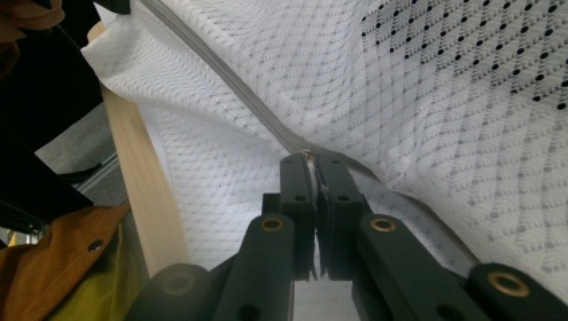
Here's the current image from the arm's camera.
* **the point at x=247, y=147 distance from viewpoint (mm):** 172
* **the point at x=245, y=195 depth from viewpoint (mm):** 164
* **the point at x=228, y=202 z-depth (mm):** 166
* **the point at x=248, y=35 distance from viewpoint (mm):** 164
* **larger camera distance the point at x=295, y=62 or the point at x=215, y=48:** point at x=215, y=48
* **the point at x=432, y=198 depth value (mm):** 113
